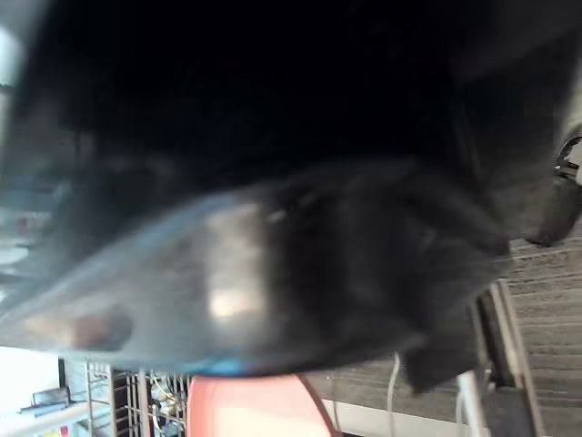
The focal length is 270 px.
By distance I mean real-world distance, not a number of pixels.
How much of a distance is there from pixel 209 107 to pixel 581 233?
0.633 m

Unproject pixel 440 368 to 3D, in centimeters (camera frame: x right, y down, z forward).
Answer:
(6.1, 5.3, 10.6)

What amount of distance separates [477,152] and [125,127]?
0.066 metres

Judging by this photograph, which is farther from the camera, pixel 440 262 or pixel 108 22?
pixel 440 262

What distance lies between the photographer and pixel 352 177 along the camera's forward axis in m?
0.048

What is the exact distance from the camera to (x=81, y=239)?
5.2 centimetres

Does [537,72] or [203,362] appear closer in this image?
[537,72]

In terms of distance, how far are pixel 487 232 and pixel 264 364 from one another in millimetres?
61

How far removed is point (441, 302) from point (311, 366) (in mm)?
37

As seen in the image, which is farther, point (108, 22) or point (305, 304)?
point (305, 304)

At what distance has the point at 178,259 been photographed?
0.176 ft

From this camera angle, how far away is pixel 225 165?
0.048m

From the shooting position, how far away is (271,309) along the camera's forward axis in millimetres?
59

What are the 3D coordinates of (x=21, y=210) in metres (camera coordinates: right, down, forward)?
(-0.062, -0.005, 0.065)

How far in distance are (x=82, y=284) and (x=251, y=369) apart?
4.3 centimetres

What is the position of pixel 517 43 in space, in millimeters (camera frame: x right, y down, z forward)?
(37, -30, 43)

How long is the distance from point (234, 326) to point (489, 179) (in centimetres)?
6.5

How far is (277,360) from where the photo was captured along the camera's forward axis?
0.065m

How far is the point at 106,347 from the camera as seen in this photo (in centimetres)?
6.5

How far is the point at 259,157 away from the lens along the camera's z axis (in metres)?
0.046

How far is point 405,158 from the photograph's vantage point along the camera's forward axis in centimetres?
4.8
